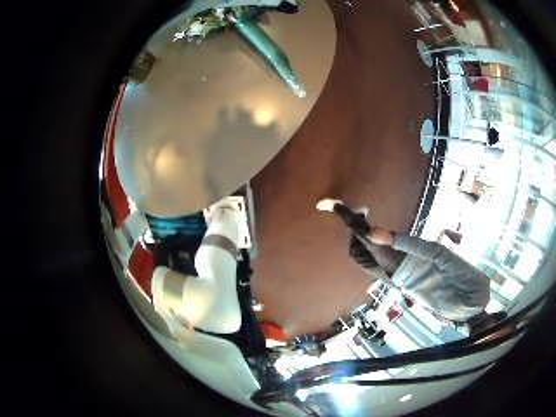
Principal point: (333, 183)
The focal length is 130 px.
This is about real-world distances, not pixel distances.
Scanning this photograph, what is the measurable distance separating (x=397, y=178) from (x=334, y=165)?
106.7 cm

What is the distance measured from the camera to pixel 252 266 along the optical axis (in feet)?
3.685

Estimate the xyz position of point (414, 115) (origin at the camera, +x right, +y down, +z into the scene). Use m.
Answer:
(1.232, -1.043, 1.652)

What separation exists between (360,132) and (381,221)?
1.355m

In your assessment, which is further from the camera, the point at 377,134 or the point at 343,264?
the point at 343,264

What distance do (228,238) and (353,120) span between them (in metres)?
1.325

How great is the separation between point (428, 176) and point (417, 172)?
39.3 centimetres

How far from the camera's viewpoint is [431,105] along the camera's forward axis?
182.6cm

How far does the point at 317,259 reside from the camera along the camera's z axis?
4.980ft

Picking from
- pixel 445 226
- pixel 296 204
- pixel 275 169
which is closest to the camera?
pixel 275 169

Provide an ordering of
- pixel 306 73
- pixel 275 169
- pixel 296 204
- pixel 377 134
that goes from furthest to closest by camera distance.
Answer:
pixel 377 134
pixel 296 204
pixel 275 169
pixel 306 73

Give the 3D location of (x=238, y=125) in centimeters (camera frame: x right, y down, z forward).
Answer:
(-20.5, -12.4, 22.6)

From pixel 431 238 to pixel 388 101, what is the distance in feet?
9.055

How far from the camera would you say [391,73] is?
4.179 ft

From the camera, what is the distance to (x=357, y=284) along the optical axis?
2.252m

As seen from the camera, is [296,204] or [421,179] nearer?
[296,204]

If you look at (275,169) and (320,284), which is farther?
(320,284)

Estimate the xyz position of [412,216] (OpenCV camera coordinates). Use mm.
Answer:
(1666, 694, 2456)

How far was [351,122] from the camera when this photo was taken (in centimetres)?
122.3

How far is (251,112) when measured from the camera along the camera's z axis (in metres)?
0.229

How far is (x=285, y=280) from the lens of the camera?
138.4cm

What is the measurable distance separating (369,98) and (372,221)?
1595 millimetres

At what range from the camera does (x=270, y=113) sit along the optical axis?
249 millimetres
